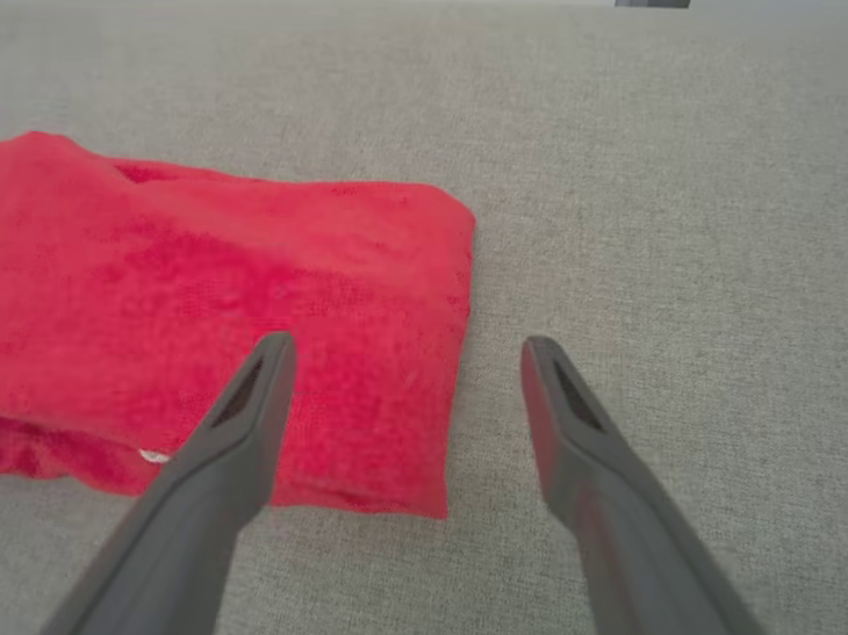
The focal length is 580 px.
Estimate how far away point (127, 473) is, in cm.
20.4
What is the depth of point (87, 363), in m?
0.191
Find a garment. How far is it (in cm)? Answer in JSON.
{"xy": [158, 310], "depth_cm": 19.9}
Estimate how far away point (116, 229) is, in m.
0.212
